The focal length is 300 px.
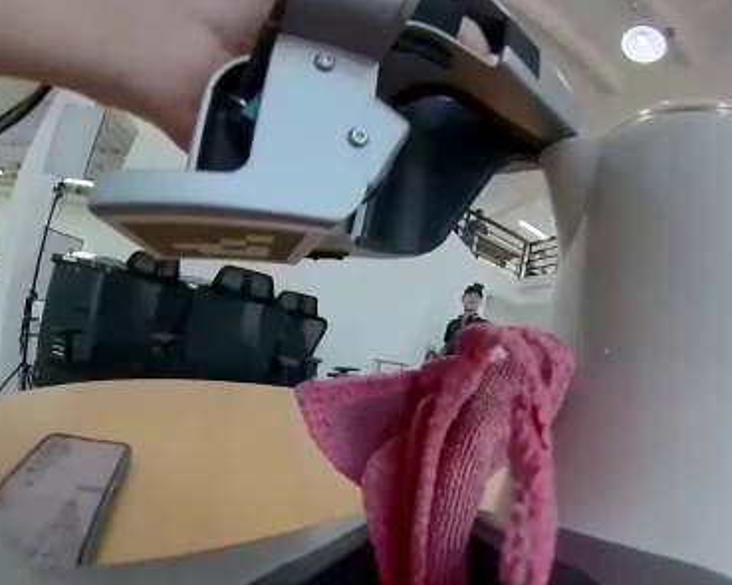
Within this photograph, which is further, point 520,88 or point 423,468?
point 520,88

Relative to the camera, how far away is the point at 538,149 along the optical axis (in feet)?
0.408

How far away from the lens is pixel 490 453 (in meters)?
0.056

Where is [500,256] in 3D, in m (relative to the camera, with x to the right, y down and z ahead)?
(2.256, -0.671, 4.823)

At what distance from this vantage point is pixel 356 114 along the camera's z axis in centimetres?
9.0

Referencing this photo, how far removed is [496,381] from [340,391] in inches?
1.69

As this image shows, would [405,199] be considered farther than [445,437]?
Yes

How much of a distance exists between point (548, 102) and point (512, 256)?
5.390m

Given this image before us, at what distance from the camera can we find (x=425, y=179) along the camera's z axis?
0.130 meters

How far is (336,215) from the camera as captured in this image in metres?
0.087

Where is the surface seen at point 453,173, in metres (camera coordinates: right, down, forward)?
(0.037, -0.054, 0.129)

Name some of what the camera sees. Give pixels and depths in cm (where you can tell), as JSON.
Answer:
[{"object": "phone", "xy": [50, 496]}, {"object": "kettle", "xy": [699, 336]}, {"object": "cloth", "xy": [463, 437], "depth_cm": 5.8}]

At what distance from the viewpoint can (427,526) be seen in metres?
0.052

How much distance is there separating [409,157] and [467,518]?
0.133 m

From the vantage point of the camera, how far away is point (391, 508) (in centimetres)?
5.7

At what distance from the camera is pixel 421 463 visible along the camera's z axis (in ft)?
0.189

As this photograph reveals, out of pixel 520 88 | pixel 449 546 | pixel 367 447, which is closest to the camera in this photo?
pixel 449 546

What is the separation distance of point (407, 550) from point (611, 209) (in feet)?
0.477
